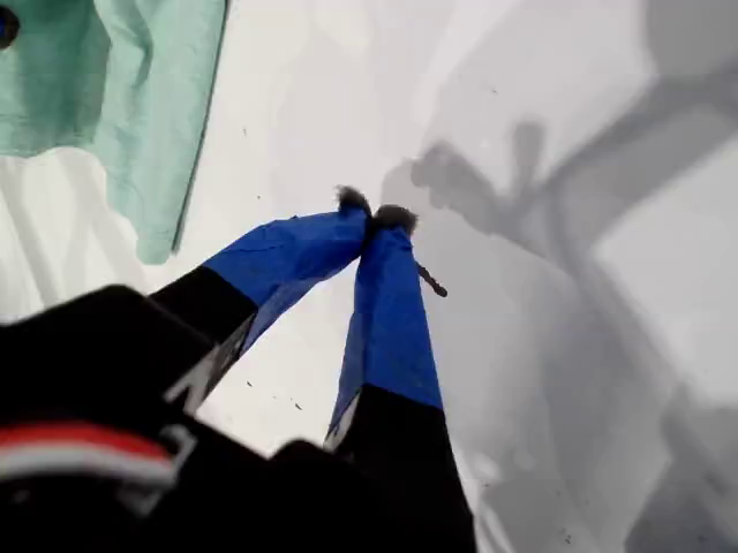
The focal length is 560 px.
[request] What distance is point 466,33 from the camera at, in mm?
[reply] 154
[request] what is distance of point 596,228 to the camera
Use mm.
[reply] 144
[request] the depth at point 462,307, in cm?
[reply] 17.9
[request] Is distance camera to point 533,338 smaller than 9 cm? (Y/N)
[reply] N
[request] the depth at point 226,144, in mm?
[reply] 245
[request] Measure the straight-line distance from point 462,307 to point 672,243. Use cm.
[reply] 6.4
